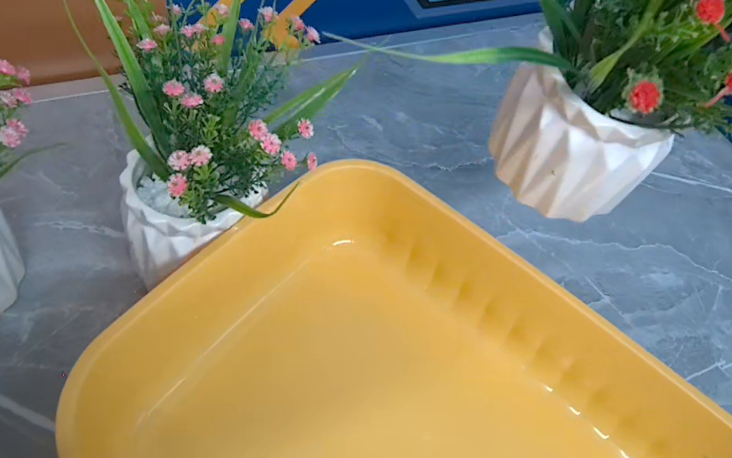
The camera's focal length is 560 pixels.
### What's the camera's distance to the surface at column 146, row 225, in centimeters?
~34.9 cm

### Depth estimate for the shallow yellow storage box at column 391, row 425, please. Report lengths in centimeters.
~37.1 cm

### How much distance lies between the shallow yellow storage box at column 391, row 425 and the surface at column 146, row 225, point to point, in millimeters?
~190 mm

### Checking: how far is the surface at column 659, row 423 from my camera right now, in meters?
~0.356 m

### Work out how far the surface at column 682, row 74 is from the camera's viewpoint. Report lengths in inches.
~8.6 in

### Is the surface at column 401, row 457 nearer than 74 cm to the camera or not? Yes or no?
yes

